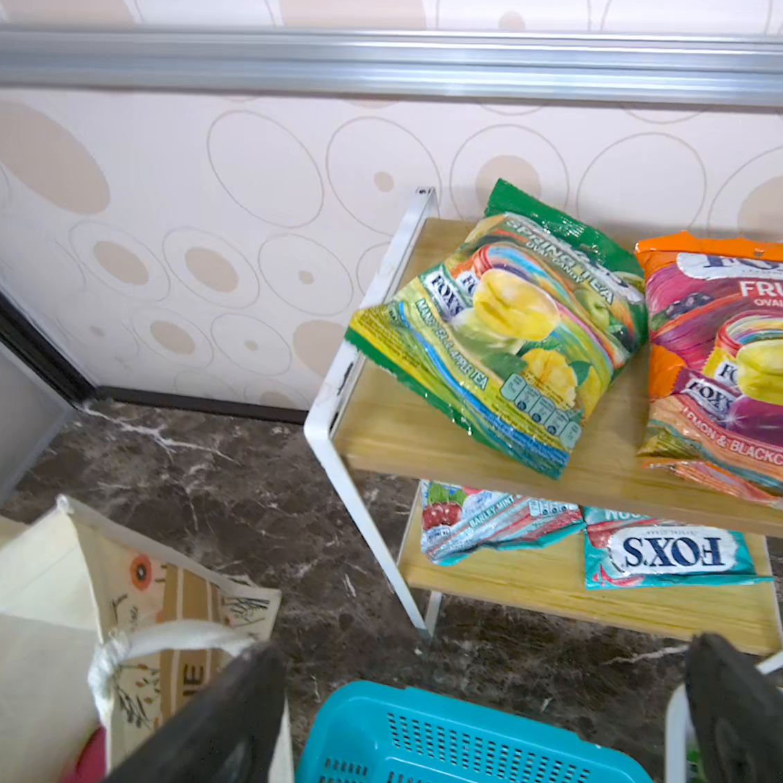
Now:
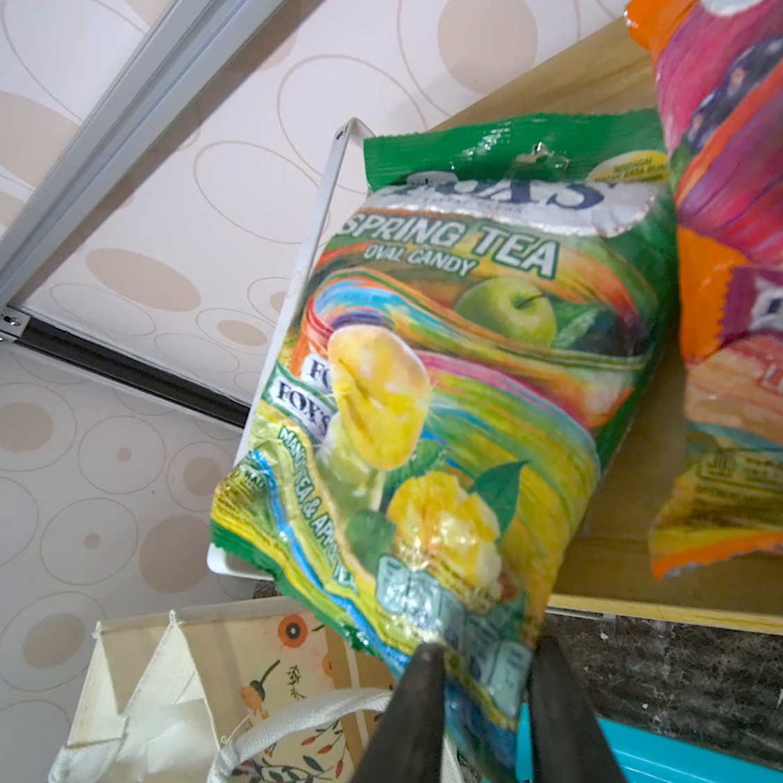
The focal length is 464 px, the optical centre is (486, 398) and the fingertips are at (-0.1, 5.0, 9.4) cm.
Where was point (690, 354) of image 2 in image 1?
[655, 395]
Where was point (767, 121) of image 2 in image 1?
[702, 322]
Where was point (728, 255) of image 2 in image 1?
[680, 361]
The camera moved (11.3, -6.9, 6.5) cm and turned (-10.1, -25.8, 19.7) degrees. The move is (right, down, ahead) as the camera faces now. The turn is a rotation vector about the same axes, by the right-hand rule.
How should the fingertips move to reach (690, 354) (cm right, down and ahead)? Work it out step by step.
In image 1: (655, 395)
Lens distortion: small
Corrected for the turn = (655, 395) rotated by (10.1, 25.8, -19.7) degrees = (937, 172)
Shift in x = 937 − 690 = 247 px
Pixels from centre = 937 − 486 = 451 px
Depth = (focal length × move right − pixels from centre × move ahead) / shift = (464 × 11.3 − 451 × 6.5) / 247 = (5243.2 − 2931.5) / 247 = 2311.7 / 247 = 9.4 cm
Right of the camera = (x − centre x) × depth / focal length = (690 − 486) × 9.4 / 464 = 4.1 cm
Down from the camera = (y − centre y) × depth / focal length = (354 − 398) × 9.4 / 464 = -0.9 cm
Offset = (right, down, depth) − fingertips = (4.1, -0.9, 9.4) − (-0.1, 5.0, 9.4) = (4.2, -5.9, 0.0) cm
Would the fingertips close on that exact spot? no
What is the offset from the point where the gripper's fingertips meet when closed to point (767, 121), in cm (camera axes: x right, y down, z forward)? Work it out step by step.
In image 1: (702, 322)
Lens distortion: small
Corrected for the turn = (702, 322) rotated by (10.1, 25.8, -19.7) degrees = (998, 28)
Shift in x = 998 − 767 = 231 px
Pixels from centre = 998 − 486 = 512 px
Depth = (focal length × move right − pixels from centre × move ahead) / shift = (464 × 11.3 − 512 × 6.5) / 231 = (5243.2 − 3328) / 231 = 1915.2 / 231 = 8.3 cm
Right of the camera ≈ 5.0 cm
Down from the camera ≈ -4.6 cm
Offset = (right, down, depth) − fingertips = (5.0, -4.6, 8.3) − (-0.1, 5.0, 9.4) = (5.1, -9.6, -1.1) cm
Would the fingertips close on that exact spot? no
